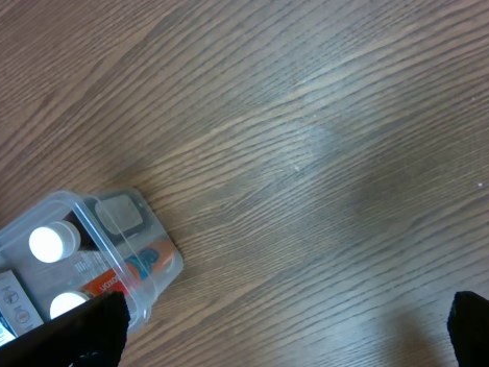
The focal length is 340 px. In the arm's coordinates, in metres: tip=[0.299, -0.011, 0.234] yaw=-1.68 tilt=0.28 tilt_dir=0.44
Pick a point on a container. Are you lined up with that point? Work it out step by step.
Container: at (109, 225)
Where the gripper would land: (322, 175)
Offset right in the image ≈ -0.184 m
Offset up in the image ≈ -0.039 m
Image right, in the arm's axes = (cos(yaw), sin(yaw)) = (cos(-1.68), sin(-1.68)) = (-0.109, -0.994)
Image up, in the arm's axes = (-sin(yaw), cos(yaw)) = (0.994, -0.109)
Move = offset right × image right + offset up × image up = -0.184 × (-0.109, -0.994) + (-0.039) × (0.994, -0.109) = (-0.019, 0.187) m
Target = tip + move = (0.299, -0.011) + (-0.019, 0.187) = (0.280, 0.176) m
Distance to move = √((-0.019)² + 0.187²) = 0.188 m
Lined up (within 0.02 m)? 0.188 ≥ 0.02, so no
